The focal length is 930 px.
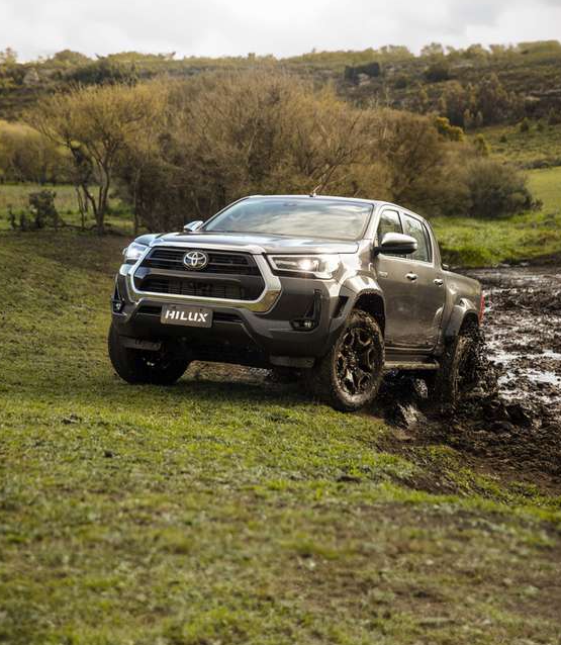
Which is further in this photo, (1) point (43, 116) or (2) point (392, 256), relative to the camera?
(1) point (43, 116)

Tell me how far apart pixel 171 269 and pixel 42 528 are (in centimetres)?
413

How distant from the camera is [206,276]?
27.7ft

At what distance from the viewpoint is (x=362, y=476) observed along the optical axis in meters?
6.78

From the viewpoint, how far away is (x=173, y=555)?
186 inches

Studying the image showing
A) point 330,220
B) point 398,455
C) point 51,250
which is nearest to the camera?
point 398,455

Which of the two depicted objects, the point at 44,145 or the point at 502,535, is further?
the point at 44,145

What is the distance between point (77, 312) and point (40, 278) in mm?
3272

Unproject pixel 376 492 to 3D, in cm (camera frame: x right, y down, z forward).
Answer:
(65, 116, 631)

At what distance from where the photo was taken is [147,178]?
35343 mm

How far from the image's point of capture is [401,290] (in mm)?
9827

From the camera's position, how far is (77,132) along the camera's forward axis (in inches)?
1282

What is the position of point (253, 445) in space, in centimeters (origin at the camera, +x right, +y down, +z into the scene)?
(-21, 95, 723)

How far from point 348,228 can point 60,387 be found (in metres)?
3.38

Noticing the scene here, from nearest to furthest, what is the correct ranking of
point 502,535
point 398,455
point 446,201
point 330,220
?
point 502,535, point 398,455, point 330,220, point 446,201

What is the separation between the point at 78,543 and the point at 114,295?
4.72 metres

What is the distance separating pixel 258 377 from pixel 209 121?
22.4m

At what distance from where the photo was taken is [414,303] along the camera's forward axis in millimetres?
10196

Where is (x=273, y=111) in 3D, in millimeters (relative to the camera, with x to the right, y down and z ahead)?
(-246, -7352, 32232)

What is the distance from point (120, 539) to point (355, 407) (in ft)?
14.6

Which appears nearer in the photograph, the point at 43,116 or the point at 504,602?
the point at 504,602

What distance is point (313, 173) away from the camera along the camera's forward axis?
3307cm

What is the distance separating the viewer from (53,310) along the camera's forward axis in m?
18.6
